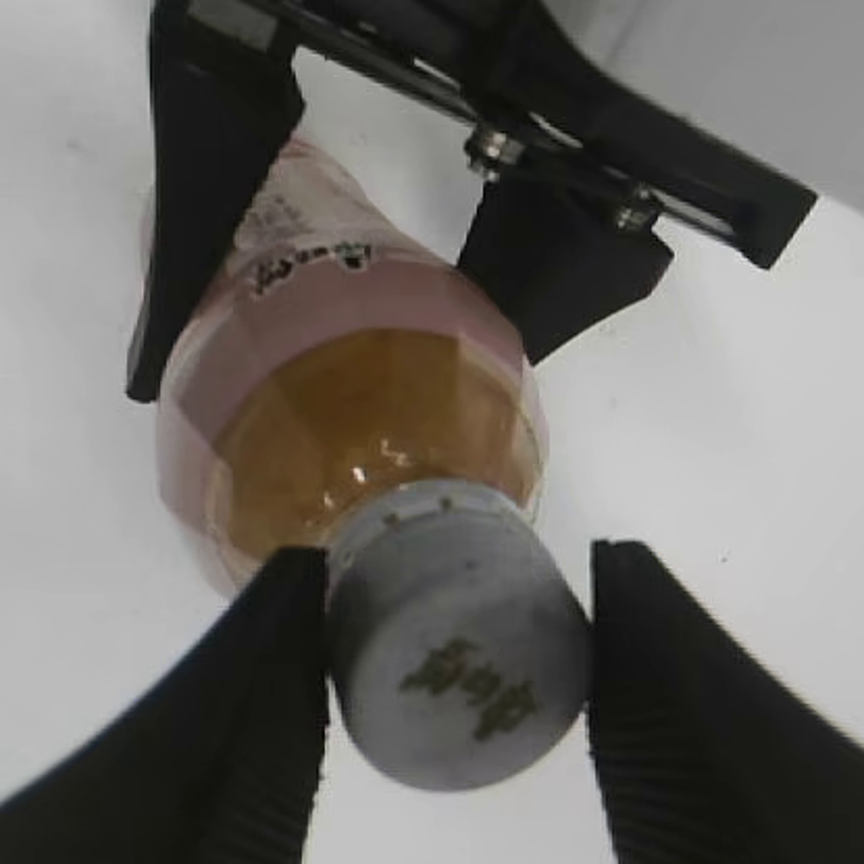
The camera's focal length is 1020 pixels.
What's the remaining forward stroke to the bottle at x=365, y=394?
about 2.1 centimeters
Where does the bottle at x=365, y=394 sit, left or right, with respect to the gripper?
left
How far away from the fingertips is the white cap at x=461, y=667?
about 1.5 centimeters
